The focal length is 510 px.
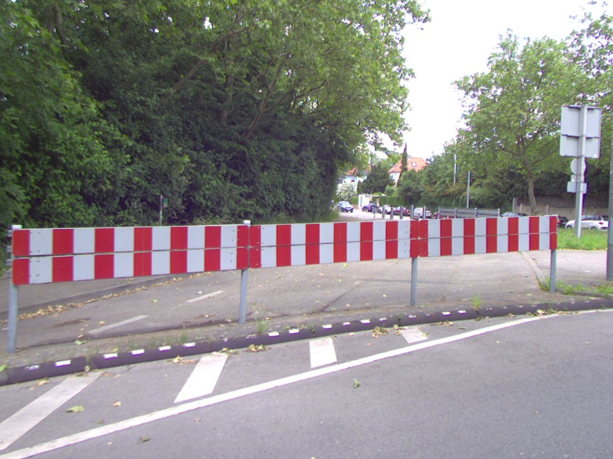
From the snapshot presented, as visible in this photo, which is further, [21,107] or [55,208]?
[55,208]

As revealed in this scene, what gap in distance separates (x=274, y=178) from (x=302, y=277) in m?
11.1

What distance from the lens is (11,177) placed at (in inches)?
351

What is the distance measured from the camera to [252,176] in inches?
745

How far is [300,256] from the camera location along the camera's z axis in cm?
630

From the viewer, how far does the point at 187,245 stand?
5.61 m

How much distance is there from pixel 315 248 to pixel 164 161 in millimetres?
8035

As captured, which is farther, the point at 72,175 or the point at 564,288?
the point at 72,175

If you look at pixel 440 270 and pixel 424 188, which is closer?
pixel 440 270

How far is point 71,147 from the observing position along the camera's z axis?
9726 millimetres

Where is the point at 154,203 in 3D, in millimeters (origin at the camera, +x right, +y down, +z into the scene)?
(-4372, -730, 14282)

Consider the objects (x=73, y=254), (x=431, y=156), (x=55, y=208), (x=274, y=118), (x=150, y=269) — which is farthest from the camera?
(x=431, y=156)

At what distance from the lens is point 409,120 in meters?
28.9

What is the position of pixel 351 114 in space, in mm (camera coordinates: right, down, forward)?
(2698, -6651, 30348)

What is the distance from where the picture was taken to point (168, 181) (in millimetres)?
14051

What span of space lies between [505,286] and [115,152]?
8939 mm

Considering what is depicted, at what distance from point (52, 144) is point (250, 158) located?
9.81m

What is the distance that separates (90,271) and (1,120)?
4.70 m

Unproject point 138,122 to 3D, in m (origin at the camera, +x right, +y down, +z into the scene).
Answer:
(-4.53, -2.78, 13.20)

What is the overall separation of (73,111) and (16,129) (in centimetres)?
115

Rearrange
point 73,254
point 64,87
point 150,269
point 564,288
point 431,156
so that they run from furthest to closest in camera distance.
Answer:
point 431,156 → point 64,87 → point 564,288 → point 150,269 → point 73,254

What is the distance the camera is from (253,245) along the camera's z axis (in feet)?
19.8

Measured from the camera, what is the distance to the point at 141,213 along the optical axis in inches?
516
